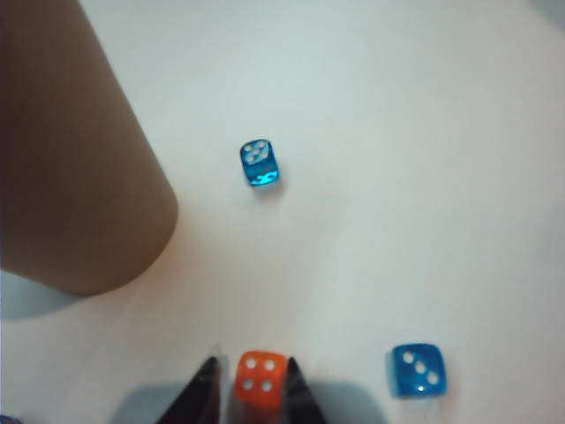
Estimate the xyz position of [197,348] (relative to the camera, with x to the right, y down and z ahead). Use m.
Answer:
(-0.027, 0.040, 0.118)

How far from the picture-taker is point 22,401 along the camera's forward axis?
0.117 meters

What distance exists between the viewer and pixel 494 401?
0.101 metres

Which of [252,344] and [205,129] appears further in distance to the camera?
[205,129]

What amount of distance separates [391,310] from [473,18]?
0.135m

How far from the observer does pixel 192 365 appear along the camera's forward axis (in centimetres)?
11.6

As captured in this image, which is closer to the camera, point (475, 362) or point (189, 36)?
point (475, 362)

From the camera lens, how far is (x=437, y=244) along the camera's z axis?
124mm

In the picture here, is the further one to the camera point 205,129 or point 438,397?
point 205,129

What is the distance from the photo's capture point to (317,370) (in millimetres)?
110

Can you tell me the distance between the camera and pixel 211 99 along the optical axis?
0.558 ft

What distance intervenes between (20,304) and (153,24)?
0.145m

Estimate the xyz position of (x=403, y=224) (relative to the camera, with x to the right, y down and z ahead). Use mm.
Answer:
(37, 4, 129)

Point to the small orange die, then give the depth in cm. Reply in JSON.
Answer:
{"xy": [259, 377], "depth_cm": 10.0}

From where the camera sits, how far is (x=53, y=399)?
11.6 centimetres

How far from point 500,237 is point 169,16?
0.600 feet

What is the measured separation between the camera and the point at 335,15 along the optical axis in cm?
18.6

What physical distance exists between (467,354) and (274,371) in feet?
0.170
